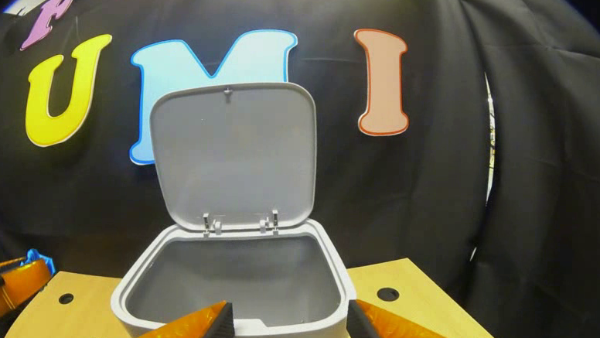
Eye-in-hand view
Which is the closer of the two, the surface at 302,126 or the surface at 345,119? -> the surface at 302,126
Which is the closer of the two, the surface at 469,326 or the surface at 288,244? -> the surface at 288,244
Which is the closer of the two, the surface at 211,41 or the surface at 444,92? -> the surface at 211,41
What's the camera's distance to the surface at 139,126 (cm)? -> approximately 39.9 cm
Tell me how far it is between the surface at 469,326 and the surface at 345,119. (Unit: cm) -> approximately 56.5 cm
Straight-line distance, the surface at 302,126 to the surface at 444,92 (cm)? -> approximately 50.3 cm
